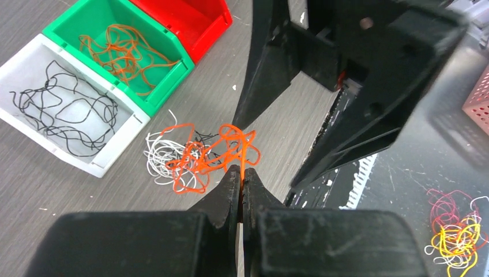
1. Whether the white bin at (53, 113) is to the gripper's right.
No
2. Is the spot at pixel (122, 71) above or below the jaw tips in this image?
Above
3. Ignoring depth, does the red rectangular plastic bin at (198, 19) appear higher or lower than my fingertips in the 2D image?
Higher
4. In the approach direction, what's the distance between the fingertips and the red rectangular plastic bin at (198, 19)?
41.3 cm
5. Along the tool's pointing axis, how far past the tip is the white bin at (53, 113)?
20.7 cm
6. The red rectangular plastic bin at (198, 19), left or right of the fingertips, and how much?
Left 8.8 cm
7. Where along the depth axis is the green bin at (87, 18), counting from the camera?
39.1 cm
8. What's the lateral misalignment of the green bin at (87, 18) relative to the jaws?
Left 24.6 cm
